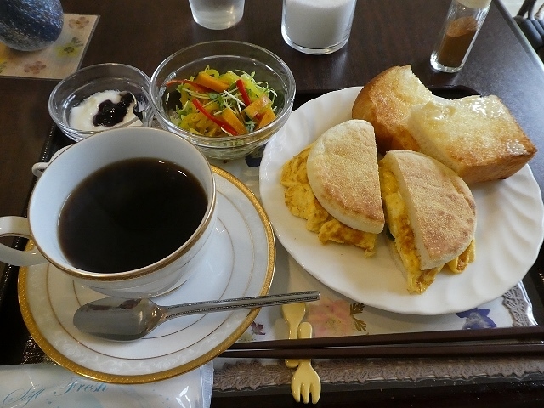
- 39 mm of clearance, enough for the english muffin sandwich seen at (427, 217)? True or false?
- false
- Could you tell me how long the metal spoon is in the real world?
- 134 mm
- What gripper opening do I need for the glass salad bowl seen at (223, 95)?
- 109 mm
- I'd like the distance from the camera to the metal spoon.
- 325 mm
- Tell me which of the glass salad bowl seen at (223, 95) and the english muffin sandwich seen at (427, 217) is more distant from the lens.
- the glass salad bowl
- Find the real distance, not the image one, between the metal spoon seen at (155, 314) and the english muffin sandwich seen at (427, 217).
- 179 mm
